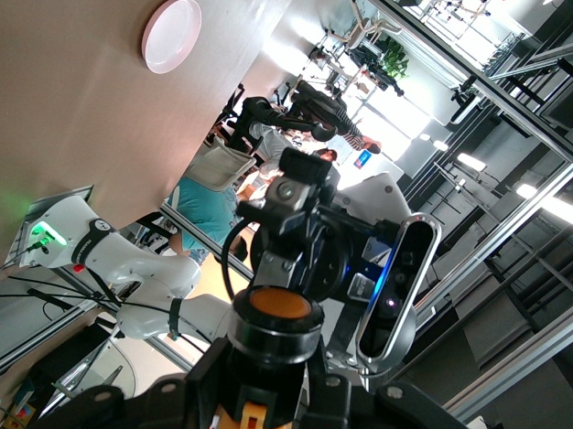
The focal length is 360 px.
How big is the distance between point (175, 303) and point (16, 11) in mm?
616

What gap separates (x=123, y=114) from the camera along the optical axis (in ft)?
2.881

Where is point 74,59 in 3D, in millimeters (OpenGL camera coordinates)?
(-382, 279, -642)

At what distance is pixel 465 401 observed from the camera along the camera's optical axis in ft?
2.923

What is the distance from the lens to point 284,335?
4.85 inches

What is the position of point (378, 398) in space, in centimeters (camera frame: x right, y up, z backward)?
(2.8, -5.6, -10.6)

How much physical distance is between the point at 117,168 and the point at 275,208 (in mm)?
981

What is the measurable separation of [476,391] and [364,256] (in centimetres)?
86.0

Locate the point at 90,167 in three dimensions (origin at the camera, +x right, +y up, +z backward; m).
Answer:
(-0.501, 0.119, -0.906)

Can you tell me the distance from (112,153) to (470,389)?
1.126 metres

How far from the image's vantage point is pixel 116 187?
110.1cm

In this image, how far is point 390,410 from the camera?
100 mm

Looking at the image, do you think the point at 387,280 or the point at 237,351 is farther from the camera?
the point at 387,280

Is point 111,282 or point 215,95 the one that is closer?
point 111,282

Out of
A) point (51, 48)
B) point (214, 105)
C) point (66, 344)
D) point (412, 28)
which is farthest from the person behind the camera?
point (66, 344)

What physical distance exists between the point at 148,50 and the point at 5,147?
1.124 feet

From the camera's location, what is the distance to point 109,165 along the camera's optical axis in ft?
3.210

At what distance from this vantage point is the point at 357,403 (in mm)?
110

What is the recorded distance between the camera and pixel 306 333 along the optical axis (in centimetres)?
12.7

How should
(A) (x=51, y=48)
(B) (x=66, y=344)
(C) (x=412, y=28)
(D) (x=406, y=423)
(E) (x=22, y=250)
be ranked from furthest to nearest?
(B) (x=66, y=344) > (C) (x=412, y=28) > (E) (x=22, y=250) > (A) (x=51, y=48) > (D) (x=406, y=423)

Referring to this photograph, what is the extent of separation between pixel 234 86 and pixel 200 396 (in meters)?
1.406

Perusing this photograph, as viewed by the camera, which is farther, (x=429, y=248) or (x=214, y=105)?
(x=214, y=105)

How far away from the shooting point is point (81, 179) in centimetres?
90.7
